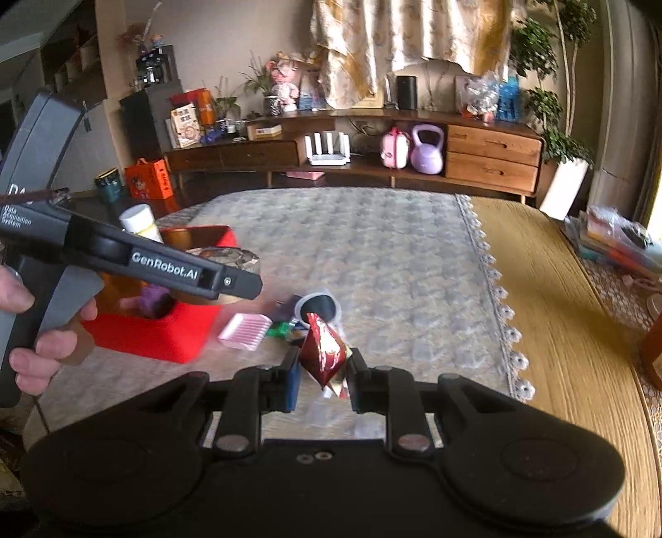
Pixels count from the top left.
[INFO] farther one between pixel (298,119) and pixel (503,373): pixel (298,119)
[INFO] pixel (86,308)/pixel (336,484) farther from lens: pixel (86,308)
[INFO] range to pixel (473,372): 25.4 cm
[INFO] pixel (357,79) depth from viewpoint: 147.3 cm
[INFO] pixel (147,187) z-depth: 206.3 cm
